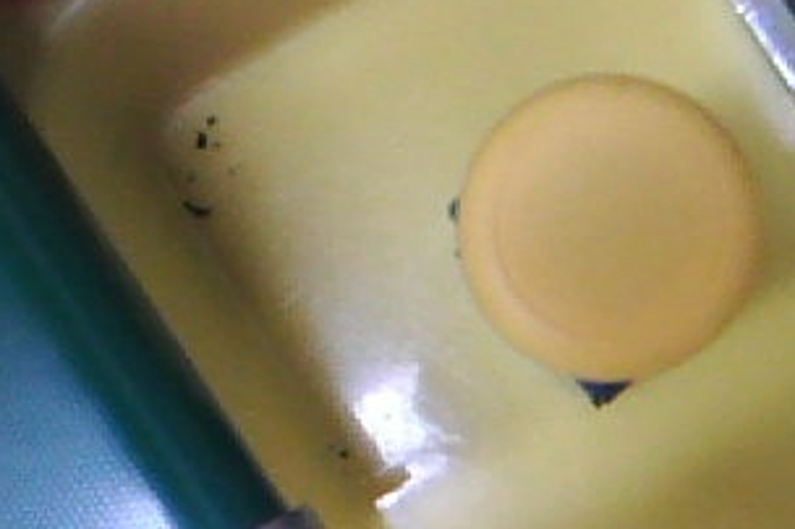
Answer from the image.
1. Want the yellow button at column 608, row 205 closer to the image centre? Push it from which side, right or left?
right
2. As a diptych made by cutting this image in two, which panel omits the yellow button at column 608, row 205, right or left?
left
